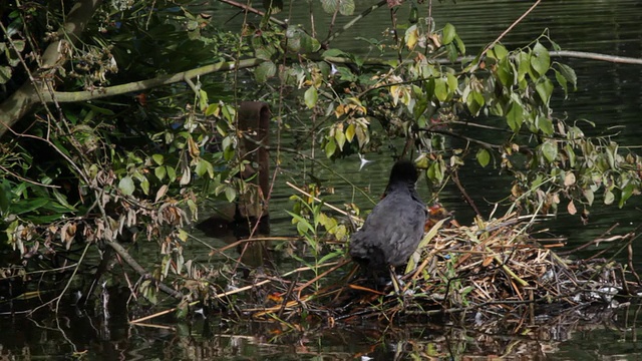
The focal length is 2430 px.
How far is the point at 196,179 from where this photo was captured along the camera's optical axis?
20.1m

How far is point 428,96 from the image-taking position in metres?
14.0

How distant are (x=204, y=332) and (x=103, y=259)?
1672 millimetres

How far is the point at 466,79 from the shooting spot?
14.2 metres

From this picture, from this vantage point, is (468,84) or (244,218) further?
(244,218)

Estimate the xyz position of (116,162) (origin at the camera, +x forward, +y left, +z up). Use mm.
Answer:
(16719, 1407, 121)

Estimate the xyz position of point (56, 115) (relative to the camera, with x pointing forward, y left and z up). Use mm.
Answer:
(17375, 1894, 464)

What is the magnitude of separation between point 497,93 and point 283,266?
5.02 metres

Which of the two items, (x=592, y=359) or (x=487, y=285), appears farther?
(x=487, y=285)

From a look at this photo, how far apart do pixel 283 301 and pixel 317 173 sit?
10.2 meters

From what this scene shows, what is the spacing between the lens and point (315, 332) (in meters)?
15.0

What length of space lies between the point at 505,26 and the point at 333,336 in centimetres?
3917

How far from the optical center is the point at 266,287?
54.5ft

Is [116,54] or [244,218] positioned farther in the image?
[244,218]

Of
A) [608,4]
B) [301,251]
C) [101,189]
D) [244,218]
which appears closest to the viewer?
[101,189]

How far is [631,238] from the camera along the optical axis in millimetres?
15422

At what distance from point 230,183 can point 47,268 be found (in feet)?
9.19

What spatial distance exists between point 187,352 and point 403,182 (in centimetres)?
209

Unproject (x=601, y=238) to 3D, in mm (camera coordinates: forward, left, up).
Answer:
(16797, -1942, -399)

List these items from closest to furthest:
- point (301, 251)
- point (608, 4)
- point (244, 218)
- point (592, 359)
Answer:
point (592, 359) → point (301, 251) → point (244, 218) → point (608, 4)

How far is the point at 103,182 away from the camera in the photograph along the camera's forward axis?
15328 millimetres

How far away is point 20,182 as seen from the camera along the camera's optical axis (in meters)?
17.1

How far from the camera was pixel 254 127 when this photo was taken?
70.7 feet
